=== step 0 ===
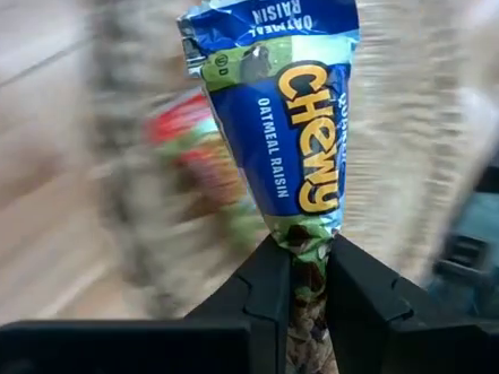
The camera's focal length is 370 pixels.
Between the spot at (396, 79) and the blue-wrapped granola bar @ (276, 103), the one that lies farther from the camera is the spot at (396, 79).
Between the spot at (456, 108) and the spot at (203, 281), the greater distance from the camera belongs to the spot at (456, 108).
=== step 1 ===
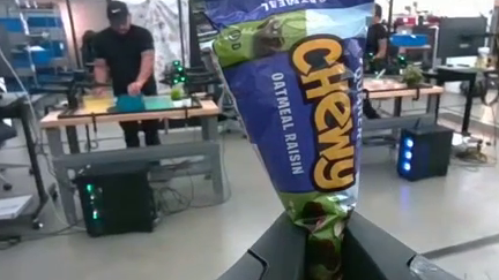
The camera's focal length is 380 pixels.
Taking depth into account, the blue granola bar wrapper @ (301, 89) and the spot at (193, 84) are 254.1 centimeters apart.
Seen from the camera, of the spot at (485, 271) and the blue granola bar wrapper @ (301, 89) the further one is the spot at (485, 271).
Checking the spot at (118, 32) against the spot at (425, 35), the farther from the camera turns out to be the spot at (425, 35).
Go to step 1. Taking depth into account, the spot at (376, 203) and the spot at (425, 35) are 203.3 centimeters apart.
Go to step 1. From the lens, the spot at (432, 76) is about 346.5 centimeters away.
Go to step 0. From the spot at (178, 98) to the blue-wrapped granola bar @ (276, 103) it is 9.2 centimeters.
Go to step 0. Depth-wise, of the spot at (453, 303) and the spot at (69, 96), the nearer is the spot at (69, 96).
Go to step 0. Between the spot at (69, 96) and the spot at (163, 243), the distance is 7.0 centimeters.
